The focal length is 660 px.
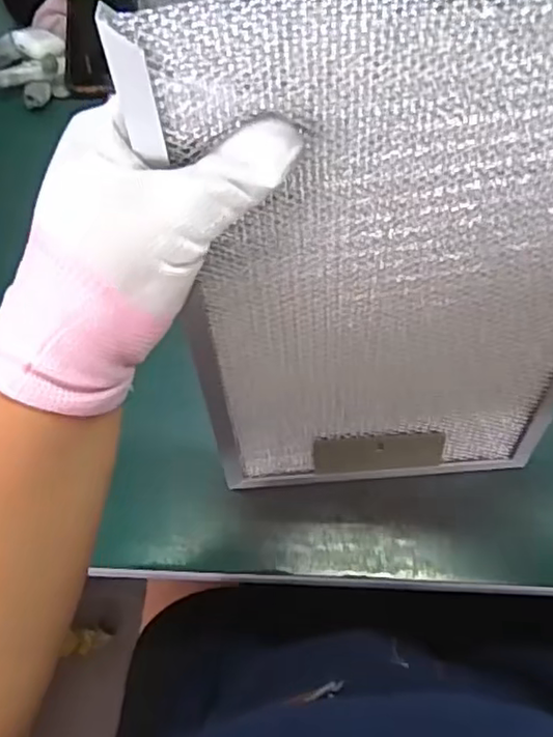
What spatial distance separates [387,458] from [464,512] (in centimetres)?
15.7

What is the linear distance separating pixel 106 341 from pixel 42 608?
0.12m

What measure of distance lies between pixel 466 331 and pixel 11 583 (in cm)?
23.5

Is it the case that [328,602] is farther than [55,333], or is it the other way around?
[328,602]

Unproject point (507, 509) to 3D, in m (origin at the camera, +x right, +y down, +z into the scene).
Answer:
(0.193, 0.117, 0.552)

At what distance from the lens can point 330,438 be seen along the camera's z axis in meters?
0.43

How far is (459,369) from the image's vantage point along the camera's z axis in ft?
1.20

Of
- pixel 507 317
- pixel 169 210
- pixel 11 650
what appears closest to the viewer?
pixel 169 210

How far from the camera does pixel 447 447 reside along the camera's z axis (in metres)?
0.44

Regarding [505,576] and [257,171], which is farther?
[505,576]

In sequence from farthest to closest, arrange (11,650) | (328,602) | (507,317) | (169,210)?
(328,602) → (507,317) → (11,650) → (169,210)

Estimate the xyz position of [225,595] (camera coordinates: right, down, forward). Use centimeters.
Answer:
(-4.3, 19.0, 56.5)

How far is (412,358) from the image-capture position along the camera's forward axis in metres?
0.35

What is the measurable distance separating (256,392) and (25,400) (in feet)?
0.52

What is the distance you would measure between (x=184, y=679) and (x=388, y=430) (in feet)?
0.79

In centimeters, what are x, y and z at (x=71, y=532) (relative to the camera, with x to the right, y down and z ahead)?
(-8.4, 6.7, 27.5)

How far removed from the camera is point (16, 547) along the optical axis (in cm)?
25.3

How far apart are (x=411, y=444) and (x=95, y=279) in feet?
0.91

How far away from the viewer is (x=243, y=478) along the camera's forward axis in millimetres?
458

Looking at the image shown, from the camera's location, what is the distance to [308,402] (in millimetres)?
393

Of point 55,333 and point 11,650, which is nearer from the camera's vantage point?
point 55,333

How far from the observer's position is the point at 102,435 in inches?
10.61

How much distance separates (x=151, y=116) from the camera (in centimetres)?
21.1
